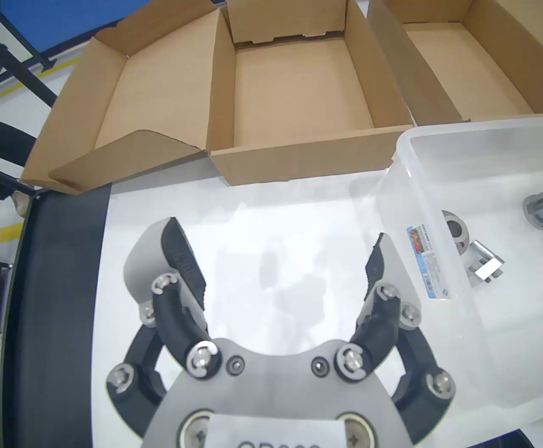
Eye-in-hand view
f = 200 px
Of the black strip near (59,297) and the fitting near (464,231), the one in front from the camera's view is the fitting.
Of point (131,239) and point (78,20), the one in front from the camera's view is point (131,239).
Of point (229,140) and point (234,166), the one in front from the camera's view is point (234,166).
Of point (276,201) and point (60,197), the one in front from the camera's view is point (276,201).
